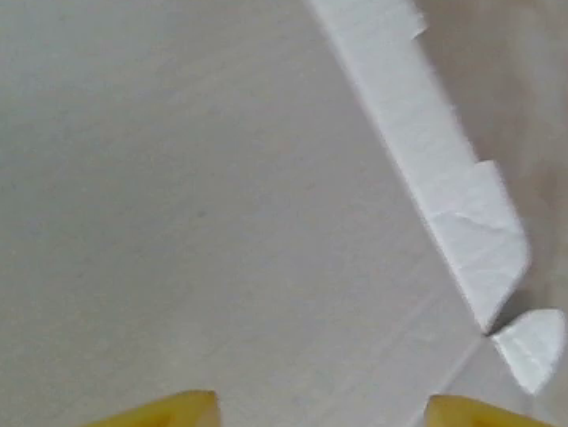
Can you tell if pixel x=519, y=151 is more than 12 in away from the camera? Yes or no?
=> No.
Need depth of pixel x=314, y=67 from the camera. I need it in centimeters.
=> 16 cm.
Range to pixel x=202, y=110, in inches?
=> 5 in.
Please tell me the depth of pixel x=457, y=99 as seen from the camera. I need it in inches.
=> 7 in.
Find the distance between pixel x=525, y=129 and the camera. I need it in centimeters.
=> 20 cm.
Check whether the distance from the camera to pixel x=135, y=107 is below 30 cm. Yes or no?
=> Yes.
